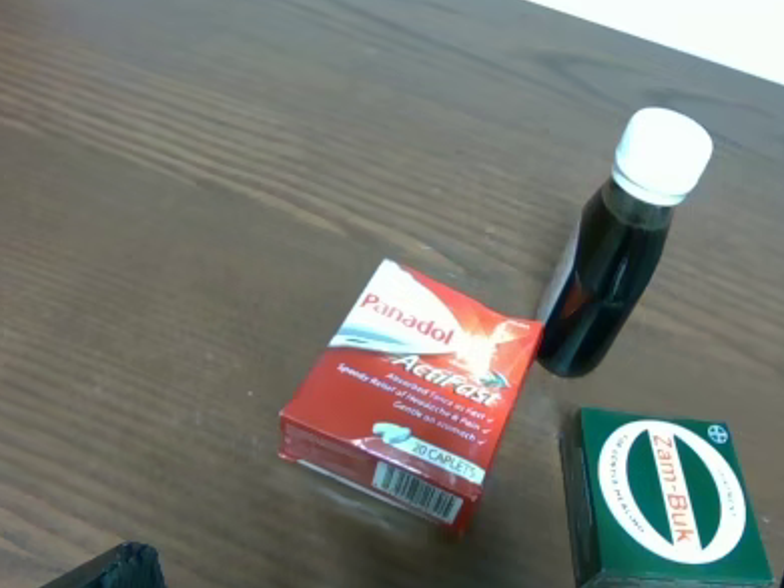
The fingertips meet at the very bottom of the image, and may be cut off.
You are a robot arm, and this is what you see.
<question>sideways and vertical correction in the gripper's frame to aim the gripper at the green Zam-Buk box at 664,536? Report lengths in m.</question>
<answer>Right 0.071 m, down 0.083 m.</answer>
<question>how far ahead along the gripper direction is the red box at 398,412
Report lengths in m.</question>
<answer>Roughly 0.119 m.</answer>
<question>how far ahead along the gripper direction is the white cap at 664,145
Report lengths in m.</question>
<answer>Roughly 0.156 m.</answer>
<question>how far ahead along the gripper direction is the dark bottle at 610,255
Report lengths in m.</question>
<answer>Roughly 0.160 m.</answer>
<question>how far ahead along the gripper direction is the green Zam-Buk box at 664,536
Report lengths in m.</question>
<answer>Roughly 0.098 m.</answer>
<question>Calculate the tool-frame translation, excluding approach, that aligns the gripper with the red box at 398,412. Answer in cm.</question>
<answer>Left 2.0 cm, down 4.7 cm.</answer>
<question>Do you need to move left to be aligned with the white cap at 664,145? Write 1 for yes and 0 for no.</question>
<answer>0</answer>
